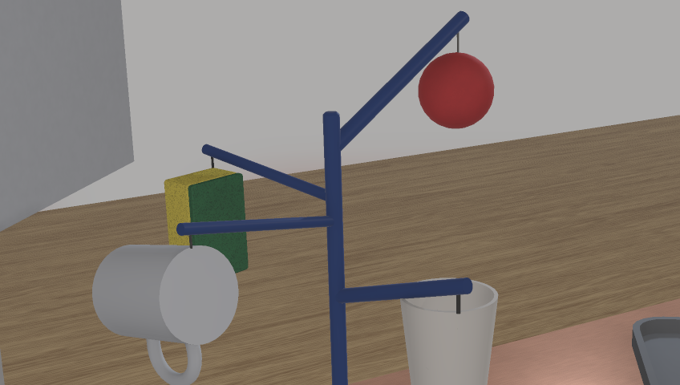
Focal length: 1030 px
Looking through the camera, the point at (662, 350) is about 1064 mm away.
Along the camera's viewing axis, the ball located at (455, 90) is 871 mm out.
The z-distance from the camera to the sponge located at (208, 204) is 848 mm.
